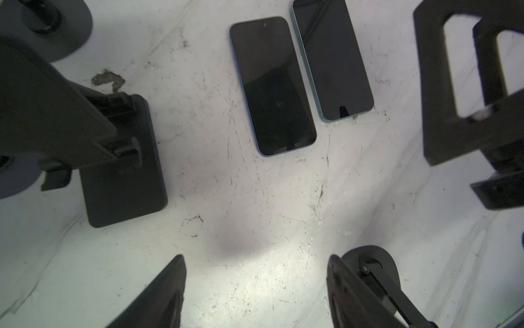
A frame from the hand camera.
grip width for the phone at pixel column 266, row 59	7 cm.
the phone at pixel column 266, row 59 depth from viewpoint	21 cm.
physical length of the phone at pixel column 266, row 59	15 cm.
